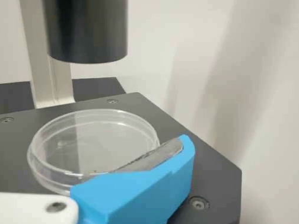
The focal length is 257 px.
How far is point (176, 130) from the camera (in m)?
0.22
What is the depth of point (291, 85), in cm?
29.1
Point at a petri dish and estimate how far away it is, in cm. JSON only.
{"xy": [92, 140], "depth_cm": 19.3}
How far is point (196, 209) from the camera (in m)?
0.15
